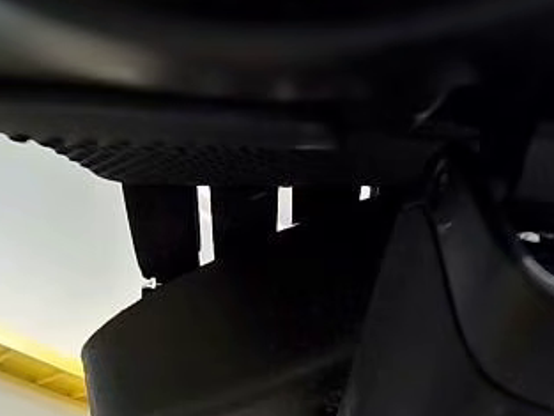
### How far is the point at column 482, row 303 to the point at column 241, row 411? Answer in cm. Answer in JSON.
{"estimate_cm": 5.6}

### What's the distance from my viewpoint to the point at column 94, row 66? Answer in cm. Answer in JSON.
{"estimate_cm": 6.0}

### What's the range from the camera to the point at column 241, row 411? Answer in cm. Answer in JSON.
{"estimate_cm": 9.8}

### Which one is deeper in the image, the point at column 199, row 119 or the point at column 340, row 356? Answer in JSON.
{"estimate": "point at column 340, row 356"}

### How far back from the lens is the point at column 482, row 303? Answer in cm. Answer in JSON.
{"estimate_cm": 5.9}

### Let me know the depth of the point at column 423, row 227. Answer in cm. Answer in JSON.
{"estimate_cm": 6.8}

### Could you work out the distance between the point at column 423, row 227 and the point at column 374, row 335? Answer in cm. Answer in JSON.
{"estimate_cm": 1.9}

